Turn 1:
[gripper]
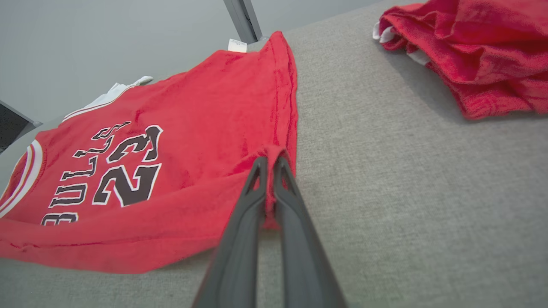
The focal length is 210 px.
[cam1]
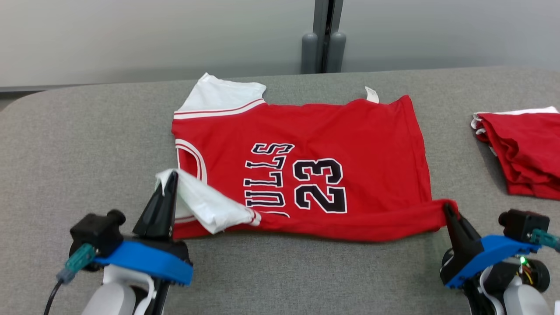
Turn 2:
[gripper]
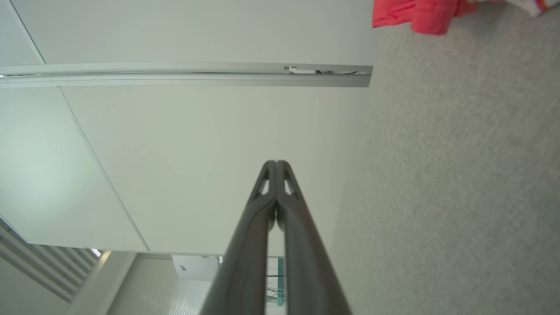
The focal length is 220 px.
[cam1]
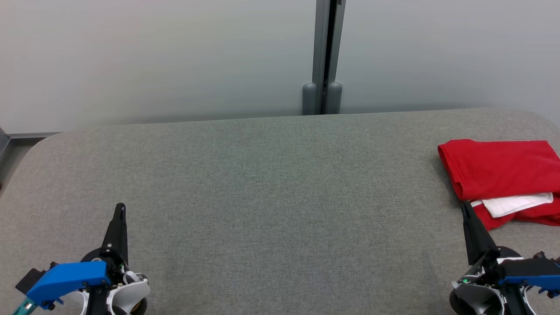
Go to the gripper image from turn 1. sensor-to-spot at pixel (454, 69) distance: 5.1in
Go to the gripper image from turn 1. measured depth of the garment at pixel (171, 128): 8.8in
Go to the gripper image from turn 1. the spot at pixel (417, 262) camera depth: 4.3in
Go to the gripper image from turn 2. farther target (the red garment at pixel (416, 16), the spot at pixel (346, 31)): the spot at pixel (346, 31)
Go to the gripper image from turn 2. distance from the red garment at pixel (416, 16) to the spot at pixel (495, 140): 3.6in
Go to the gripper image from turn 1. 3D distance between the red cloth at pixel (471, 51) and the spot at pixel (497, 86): 1.2in
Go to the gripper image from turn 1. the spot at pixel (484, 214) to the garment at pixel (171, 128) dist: 10.2in
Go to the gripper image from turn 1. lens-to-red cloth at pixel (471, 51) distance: 4.6in
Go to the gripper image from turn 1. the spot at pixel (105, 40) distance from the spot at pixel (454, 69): 31.3in
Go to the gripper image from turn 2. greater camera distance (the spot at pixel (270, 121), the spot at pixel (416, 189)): the spot at pixel (270, 121)
